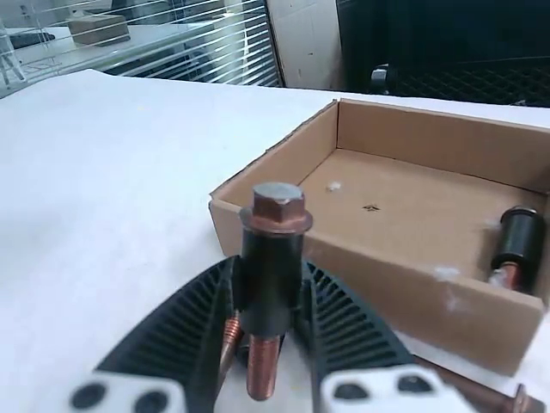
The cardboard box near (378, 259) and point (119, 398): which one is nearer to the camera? point (119, 398)
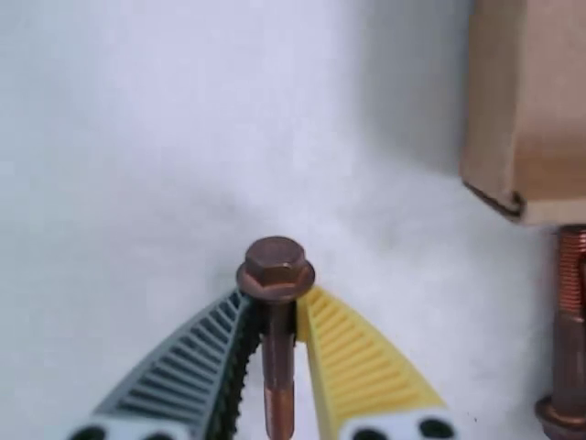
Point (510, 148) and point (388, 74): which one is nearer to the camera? point (510, 148)
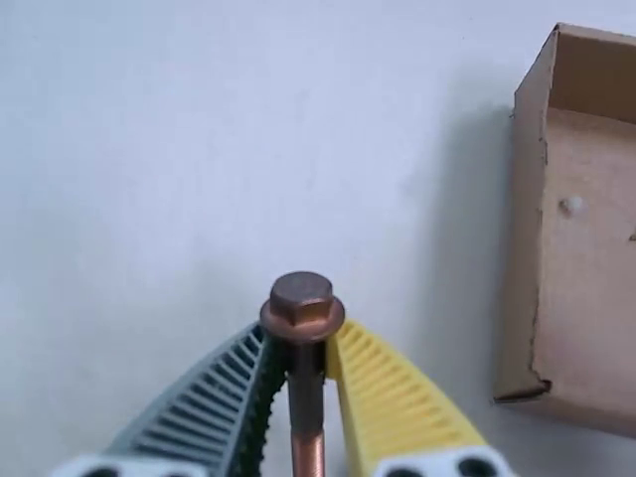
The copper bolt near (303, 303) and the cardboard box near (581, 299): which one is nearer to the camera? copper bolt
